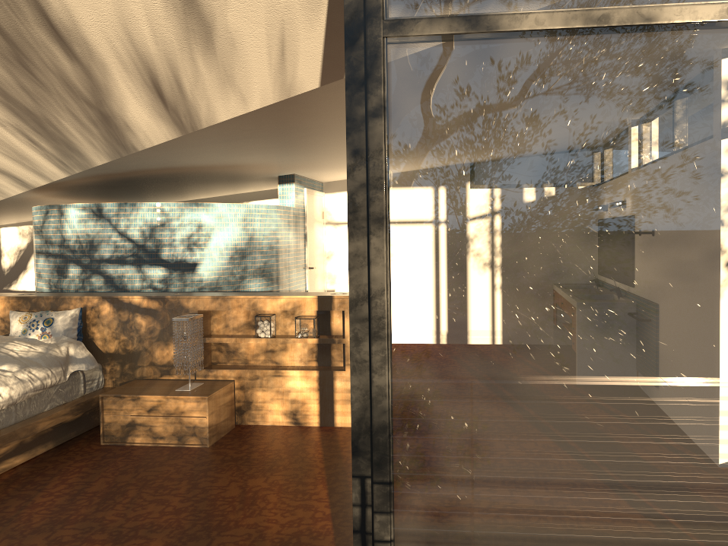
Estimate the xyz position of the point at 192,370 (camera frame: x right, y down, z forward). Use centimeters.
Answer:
(-120, 69, 482)

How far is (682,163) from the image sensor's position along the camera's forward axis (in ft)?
5.87

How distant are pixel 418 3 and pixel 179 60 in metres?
1.87

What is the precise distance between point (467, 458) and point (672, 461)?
0.57m

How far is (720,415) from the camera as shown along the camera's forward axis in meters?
1.81

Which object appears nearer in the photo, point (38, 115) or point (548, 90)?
point (548, 90)

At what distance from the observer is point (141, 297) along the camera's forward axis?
17.1ft

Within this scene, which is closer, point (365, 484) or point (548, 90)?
point (548, 90)

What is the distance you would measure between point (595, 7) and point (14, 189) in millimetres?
6088

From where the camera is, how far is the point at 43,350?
4777 millimetres

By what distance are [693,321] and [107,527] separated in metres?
2.91

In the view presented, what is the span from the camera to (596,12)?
1801 millimetres

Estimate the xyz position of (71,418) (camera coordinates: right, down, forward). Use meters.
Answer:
(-2.05, 1.02, 4.89)

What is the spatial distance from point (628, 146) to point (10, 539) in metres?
3.25

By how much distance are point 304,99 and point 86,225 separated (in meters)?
3.11

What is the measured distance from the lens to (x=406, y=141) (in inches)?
75.7

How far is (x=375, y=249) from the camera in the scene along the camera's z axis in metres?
1.95

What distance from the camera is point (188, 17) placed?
294 cm

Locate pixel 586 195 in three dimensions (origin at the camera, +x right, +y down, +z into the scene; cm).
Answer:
(62, -22, 184)

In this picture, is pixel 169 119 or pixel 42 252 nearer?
pixel 169 119

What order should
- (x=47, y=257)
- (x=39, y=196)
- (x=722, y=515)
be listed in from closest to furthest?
(x=722, y=515) < (x=47, y=257) < (x=39, y=196)

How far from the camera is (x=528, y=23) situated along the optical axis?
6.02 ft

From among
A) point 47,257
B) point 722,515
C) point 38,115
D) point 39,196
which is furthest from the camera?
point 39,196
